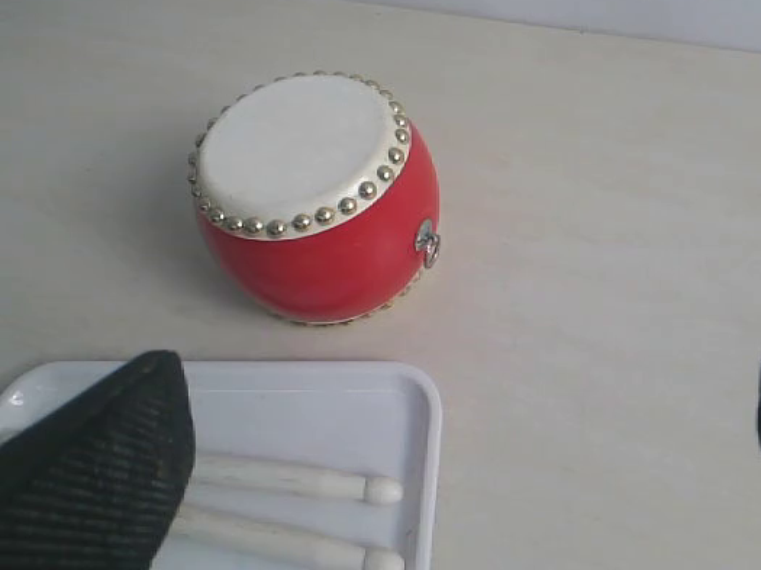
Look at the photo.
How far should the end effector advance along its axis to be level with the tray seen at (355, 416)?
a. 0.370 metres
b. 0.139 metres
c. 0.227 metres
c

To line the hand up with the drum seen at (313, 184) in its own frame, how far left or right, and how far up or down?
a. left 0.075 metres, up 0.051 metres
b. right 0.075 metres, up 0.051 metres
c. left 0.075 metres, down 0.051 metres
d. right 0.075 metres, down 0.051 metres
c

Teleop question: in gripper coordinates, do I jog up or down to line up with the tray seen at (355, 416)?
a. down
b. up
a

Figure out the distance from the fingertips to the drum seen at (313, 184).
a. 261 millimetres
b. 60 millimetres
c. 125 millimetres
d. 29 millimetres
a

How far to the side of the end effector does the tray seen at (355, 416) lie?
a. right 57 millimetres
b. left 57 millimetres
b

